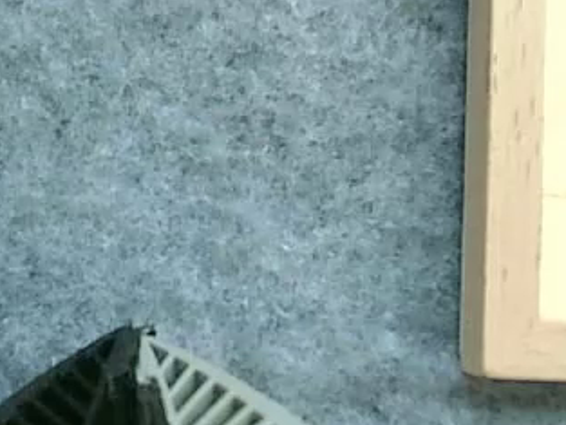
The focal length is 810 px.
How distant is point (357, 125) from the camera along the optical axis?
0.139 m

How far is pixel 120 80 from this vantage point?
131 millimetres

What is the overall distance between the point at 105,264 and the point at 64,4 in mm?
43

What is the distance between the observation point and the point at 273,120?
0.136 meters

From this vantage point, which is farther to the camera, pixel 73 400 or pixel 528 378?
pixel 528 378

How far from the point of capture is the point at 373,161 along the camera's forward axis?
139mm

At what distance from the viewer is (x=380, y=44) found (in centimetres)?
14.0

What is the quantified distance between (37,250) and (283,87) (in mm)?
48

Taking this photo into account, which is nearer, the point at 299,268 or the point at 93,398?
the point at 93,398

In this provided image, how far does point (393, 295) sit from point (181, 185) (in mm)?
39

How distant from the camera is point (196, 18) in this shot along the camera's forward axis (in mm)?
134

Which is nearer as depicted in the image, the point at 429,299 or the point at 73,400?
the point at 73,400

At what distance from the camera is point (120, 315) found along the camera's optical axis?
12.8 cm

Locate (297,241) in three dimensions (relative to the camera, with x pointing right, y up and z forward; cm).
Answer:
(0.2, -0.5, 13.5)

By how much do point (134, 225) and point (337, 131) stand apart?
1.46 inches

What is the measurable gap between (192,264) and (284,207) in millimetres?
18

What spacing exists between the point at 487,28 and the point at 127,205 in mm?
64

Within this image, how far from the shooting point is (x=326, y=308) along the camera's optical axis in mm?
135

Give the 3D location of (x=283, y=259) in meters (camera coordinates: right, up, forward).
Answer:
(0.000, -0.008, 0.134)

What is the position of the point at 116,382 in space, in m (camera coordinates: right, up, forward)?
(-0.023, -0.024, 0.111)

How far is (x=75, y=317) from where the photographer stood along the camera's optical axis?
126 millimetres
